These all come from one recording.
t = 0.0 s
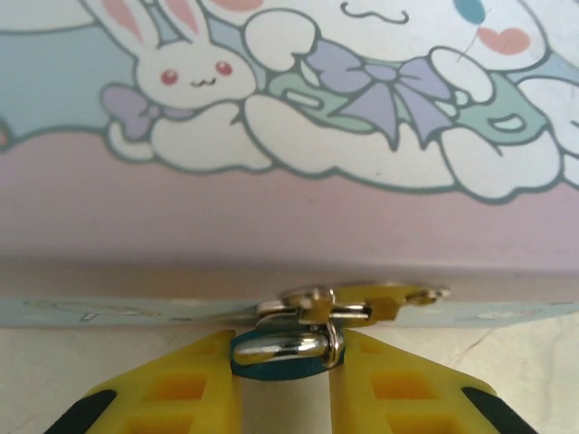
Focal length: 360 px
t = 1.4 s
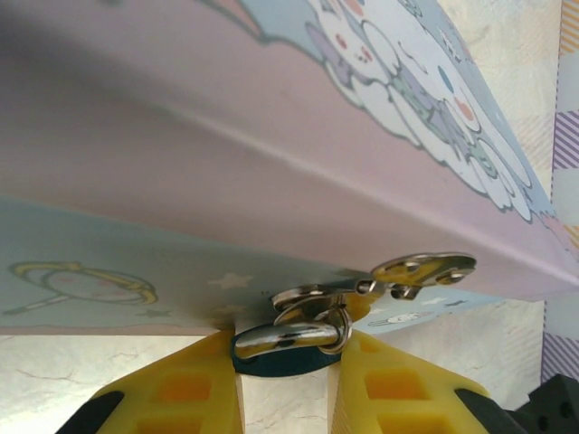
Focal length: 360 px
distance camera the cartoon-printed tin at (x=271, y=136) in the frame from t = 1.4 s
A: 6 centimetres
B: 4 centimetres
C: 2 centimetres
B
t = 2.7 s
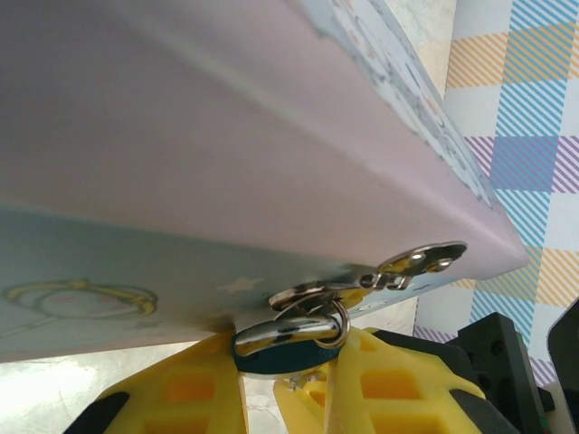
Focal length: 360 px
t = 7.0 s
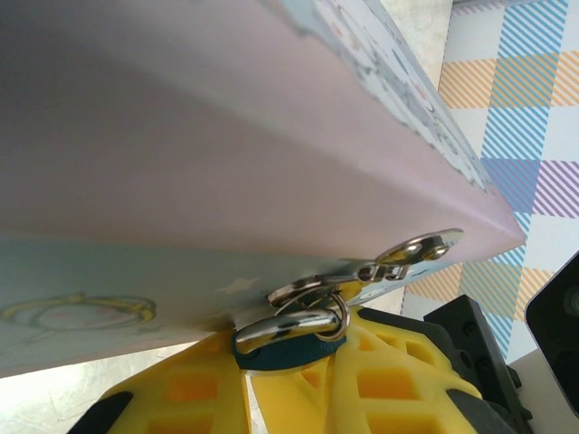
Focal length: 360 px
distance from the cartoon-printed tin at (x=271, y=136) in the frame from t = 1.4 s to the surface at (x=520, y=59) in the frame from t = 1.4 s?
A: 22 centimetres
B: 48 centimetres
B
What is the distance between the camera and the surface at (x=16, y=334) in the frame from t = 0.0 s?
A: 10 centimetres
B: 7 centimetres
A
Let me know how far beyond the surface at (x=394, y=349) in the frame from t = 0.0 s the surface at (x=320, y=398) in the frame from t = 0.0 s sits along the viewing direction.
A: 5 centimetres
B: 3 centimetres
B
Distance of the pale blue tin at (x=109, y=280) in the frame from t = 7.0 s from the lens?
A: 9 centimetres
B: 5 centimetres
B
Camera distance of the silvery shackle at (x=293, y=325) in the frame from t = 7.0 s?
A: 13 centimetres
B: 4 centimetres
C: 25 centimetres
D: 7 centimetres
D
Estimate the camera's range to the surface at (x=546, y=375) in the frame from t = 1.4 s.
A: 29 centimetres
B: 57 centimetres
B
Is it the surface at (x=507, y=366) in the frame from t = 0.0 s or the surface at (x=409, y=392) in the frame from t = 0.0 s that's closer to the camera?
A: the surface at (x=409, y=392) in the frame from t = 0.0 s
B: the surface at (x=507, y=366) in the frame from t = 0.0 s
A
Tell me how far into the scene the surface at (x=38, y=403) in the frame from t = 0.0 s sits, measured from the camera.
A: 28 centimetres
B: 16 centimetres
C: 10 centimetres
C
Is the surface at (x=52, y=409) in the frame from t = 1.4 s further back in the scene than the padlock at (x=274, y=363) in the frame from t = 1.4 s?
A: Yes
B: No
A
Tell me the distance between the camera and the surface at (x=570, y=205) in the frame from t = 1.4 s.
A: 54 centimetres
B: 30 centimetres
A
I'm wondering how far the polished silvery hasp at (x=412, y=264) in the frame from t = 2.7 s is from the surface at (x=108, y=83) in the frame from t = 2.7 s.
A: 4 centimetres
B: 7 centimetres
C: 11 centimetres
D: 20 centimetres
B
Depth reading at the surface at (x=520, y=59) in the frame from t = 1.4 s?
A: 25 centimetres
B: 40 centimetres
B
